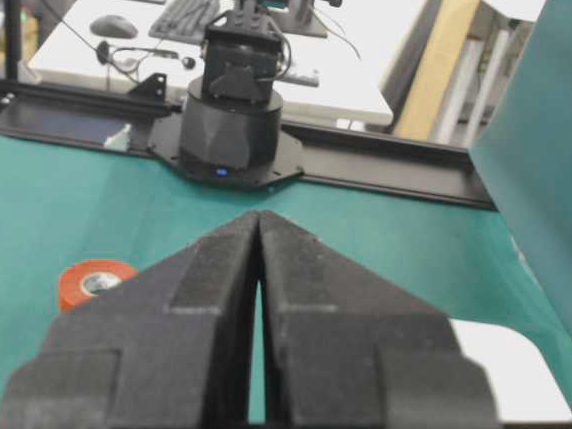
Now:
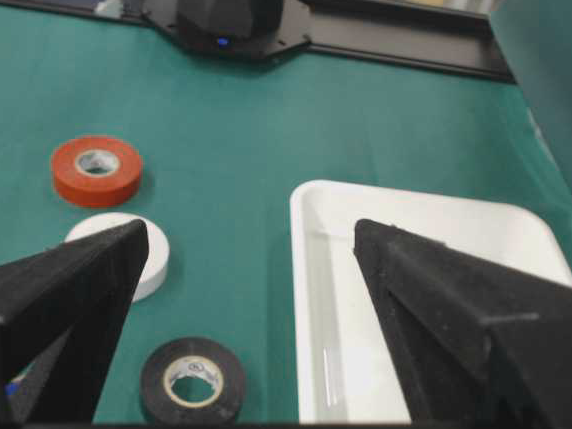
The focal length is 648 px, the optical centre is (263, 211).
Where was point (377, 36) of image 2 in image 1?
[365, 167]
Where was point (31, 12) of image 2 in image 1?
[44, 145]
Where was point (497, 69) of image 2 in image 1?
[480, 198]
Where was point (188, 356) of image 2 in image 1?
out of view
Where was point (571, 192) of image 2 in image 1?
[556, 313]
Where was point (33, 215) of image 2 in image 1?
[38, 335]
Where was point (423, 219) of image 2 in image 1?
hidden
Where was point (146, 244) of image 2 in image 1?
moved
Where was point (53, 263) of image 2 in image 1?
on the gripper
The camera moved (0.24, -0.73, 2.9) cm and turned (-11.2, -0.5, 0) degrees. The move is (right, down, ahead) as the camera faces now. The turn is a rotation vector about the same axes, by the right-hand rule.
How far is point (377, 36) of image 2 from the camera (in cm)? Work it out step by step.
In image 1: (365, 167)
Lens distortion: small
Corrected for the turn = (365, 167) rotated by (11.2, 0.5, 0) degrees = (374, 36)
Disparity in x = 374 - 377 = -3 px, too small to triangulate
Estimated depth: about 83.9 cm
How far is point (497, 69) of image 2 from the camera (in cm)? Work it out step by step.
In image 1: (480, 198)
Lens distortion: small
Corrected for the turn = (480, 198) rotated by (11.2, 0.5, 0) degrees = (492, 69)
Disparity in x = 492 - 497 = -5 px, too small to triangulate
Estimated depth: about 82.8 cm
